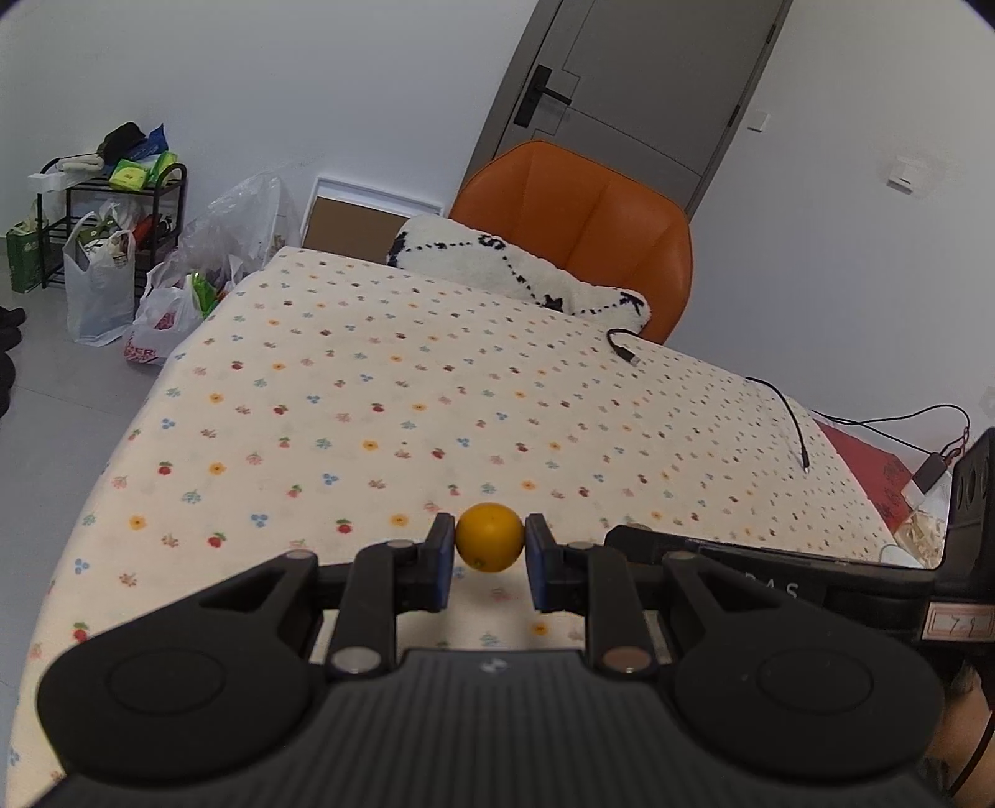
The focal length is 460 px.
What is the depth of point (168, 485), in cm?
16.5
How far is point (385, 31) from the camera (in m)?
1.075
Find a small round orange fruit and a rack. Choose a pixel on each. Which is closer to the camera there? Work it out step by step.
Small round orange fruit: pixel (489, 528), depth ~ 14.8 cm
Rack: pixel (167, 183), depth ~ 112.3 cm
Depths: 14.8 < 112.3
Closer: small round orange fruit
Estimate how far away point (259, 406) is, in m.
0.225
